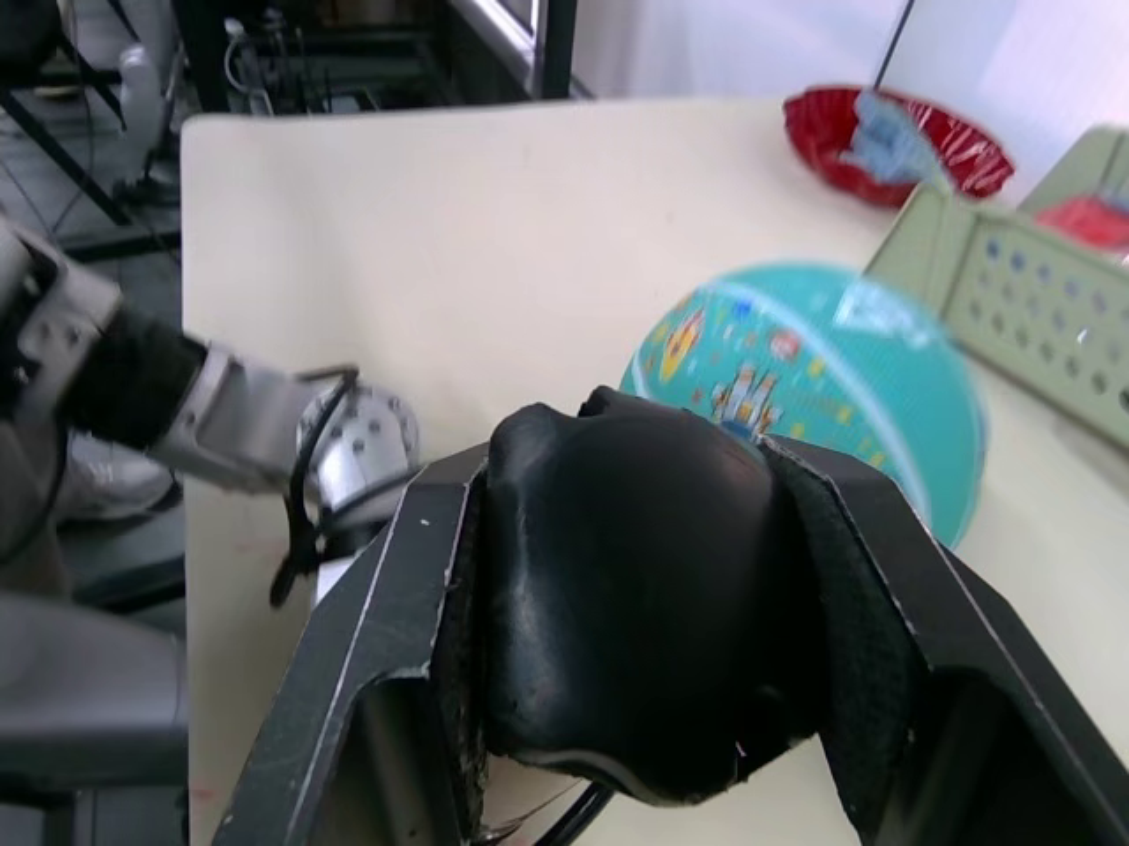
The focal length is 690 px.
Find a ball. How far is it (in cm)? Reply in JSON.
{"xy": [814, 353], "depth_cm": 26.3}
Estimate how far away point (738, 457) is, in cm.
8.2
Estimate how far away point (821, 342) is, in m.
0.265
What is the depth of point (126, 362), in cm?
28.1
